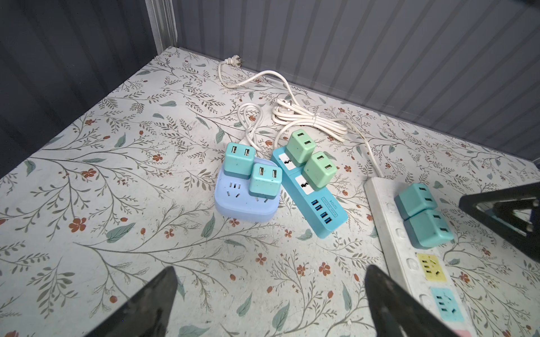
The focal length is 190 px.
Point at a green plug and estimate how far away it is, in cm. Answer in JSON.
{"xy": [319, 171], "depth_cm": 28.2}
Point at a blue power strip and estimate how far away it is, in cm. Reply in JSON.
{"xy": [325, 214], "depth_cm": 28.9}
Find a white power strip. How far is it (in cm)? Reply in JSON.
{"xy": [436, 294], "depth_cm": 25.3}
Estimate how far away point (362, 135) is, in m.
0.438
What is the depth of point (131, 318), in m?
0.066
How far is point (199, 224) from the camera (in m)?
0.271
